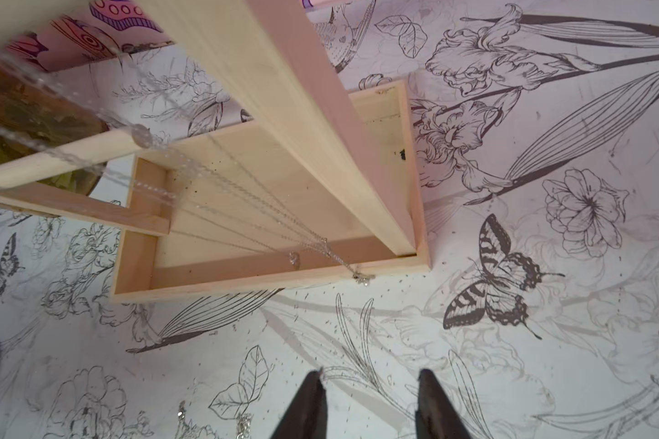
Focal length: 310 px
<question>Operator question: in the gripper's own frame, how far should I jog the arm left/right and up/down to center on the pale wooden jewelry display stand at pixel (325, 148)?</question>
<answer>left by 0.013 m; up by 0.064 m</answer>
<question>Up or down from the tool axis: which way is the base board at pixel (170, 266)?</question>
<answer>down</answer>
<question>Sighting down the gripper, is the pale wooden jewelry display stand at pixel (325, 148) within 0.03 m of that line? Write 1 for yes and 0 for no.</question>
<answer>0</answer>
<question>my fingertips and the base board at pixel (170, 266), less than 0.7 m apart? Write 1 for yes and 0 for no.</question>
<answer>1</answer>
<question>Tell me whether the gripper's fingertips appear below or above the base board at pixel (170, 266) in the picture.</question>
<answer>below</answer>
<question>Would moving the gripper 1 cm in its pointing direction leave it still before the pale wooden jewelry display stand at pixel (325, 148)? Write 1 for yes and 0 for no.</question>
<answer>1</answer>
